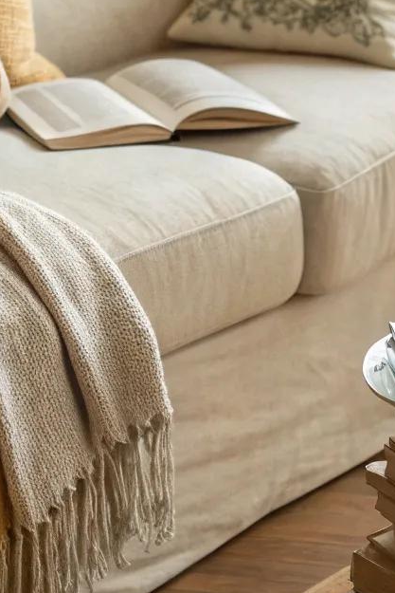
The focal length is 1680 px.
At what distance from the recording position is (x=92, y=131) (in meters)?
2.44

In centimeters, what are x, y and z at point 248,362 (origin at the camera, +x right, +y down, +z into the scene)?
(7, 9, 240)

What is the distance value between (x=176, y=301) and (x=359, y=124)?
56cm

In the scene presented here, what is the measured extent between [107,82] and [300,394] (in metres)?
0.64

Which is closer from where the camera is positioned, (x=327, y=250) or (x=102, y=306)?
(x=102, y=306)

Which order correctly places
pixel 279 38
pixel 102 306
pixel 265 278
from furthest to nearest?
pixel 279 38
pixel 265 278
pixel 102 306

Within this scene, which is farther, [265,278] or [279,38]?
[279,38]

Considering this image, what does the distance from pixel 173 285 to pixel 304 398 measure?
413mm

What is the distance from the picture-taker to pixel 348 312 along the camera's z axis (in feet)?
8.49

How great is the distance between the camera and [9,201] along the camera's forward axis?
2.03m

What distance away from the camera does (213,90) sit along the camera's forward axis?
260 cm

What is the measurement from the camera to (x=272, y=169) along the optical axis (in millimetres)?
2469

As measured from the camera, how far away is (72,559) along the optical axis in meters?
1.98

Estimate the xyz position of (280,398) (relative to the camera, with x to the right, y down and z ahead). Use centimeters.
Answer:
(12, 15, 247)

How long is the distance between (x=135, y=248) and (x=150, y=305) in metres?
0.08

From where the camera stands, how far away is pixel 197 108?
2545 mm

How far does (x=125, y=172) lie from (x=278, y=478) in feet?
1.69

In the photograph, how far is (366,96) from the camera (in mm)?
2723

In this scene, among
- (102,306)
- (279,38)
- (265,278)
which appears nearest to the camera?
(102,306)

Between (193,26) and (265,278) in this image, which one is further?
(193,26)

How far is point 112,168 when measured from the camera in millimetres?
2329

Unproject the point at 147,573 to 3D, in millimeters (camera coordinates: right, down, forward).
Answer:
(-66, 364, 2268)

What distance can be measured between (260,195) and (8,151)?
1.18ft
